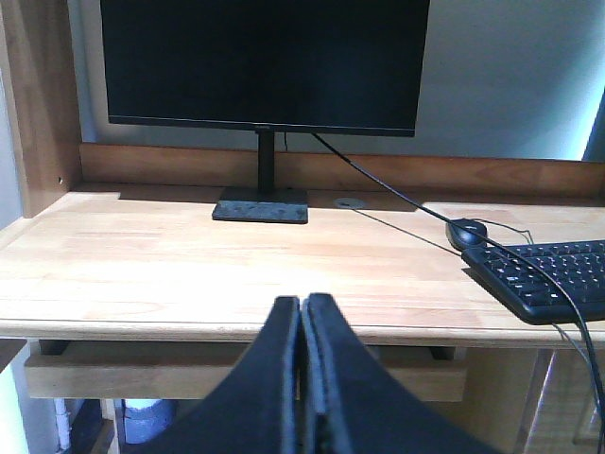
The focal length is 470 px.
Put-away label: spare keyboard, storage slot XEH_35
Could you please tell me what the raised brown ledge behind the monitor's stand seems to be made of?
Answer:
It seems to be made of wood.
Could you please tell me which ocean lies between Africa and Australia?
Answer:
The Indian Ocean lies between Africa and Australia.
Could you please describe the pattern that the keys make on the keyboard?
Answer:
The keys form a grid-like pattern of neat rows.
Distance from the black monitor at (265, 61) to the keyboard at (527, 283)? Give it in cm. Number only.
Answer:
52.0
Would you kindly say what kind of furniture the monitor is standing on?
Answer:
The monitor is standing on a desk with a light-coloured top.
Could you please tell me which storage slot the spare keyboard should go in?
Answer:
Slot XEH_35
